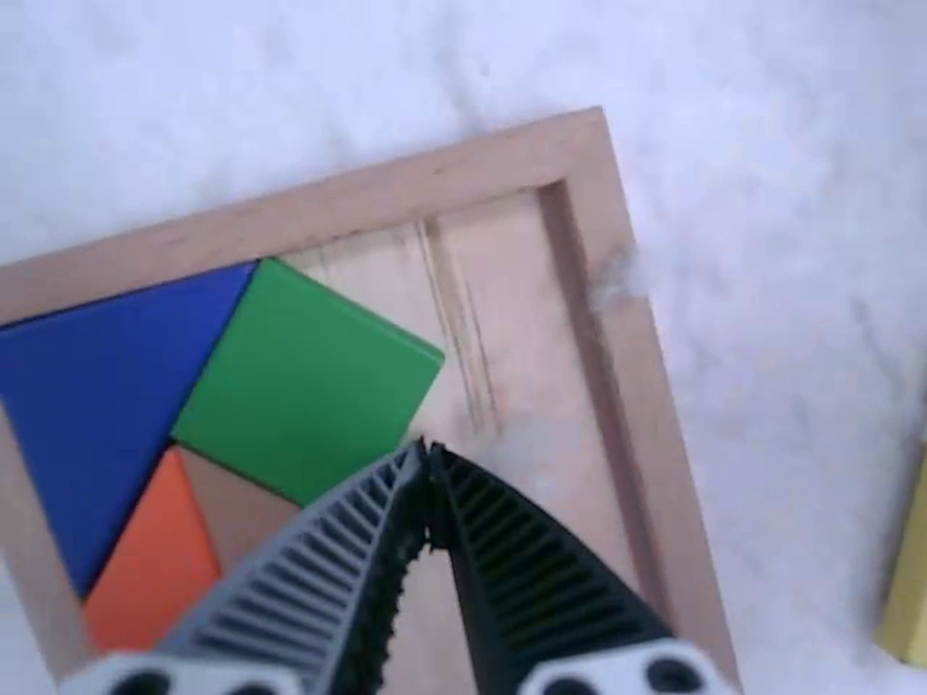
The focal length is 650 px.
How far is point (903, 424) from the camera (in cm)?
12.6
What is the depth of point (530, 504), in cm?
10.6
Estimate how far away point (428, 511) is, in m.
0.119
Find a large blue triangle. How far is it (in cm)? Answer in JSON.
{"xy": [97, 377], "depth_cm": 11.1}
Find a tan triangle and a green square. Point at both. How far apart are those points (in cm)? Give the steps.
Tan triangle: pixel (242, 514), depth ≈ 11.5 cm
Green square: pixel (310, 390), depth ≈ 11.3 cm
Gap across the image ≈ 2.5 cm
Depth gap = 11.5 - 11.3 = 0.2 cm
Total distance = √(gap across the image² + depth gap²) = √(2.5² + 0.2²) = 2.5 cm
